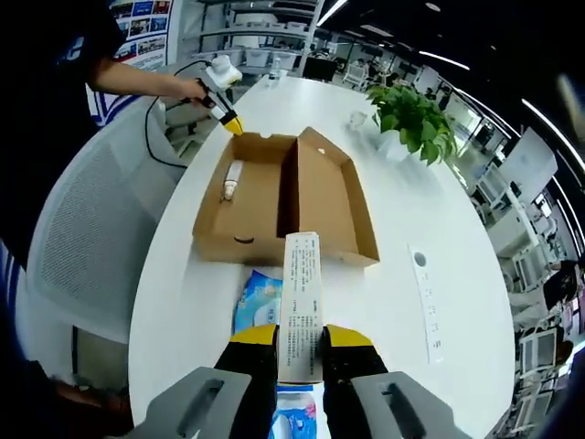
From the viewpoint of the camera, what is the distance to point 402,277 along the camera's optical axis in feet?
1.222

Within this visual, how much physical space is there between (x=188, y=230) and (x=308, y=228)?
23.1 cm

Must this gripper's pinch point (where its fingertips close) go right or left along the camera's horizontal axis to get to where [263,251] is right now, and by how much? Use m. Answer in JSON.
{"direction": "left", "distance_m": 0.066}

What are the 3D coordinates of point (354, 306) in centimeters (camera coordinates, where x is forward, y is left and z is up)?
(31.9, -9.4, -12.7)

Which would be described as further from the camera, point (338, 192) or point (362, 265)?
point (338, 192)

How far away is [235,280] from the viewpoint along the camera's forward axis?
302mm

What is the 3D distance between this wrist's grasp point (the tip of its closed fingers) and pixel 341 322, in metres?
0.203

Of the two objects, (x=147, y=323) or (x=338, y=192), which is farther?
(x=338, y=192)

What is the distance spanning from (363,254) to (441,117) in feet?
1.768

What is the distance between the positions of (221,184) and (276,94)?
2.635 ft

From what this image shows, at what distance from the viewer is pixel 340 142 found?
2.053ft

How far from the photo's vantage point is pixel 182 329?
23.5 centimetres

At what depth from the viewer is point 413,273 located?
38.3cm

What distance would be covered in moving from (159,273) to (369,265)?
15.06 inches

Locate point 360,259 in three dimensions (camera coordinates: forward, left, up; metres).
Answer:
(0.303, -0.096, -0.039)

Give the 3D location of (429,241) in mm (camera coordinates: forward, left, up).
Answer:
(453, -354, -19)

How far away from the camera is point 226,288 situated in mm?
291

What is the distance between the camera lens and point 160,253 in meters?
0.290

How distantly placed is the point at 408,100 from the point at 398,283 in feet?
1.723

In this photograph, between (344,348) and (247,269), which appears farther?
(247,269)

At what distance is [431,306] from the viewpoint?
345 millimetres

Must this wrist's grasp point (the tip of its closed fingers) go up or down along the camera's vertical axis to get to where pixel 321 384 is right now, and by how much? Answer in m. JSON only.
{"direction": "down", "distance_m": 0.177}

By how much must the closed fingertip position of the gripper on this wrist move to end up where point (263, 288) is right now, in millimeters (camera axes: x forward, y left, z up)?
(137, 64, -21)

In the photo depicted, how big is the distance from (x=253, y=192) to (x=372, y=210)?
0.290 m

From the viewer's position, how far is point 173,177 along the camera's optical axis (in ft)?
1.278

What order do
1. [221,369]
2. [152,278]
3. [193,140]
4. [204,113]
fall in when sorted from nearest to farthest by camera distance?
[221,369]
[152,278]
[204,113]
[193,140]

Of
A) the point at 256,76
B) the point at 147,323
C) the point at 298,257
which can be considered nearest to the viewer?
the point at 298,257
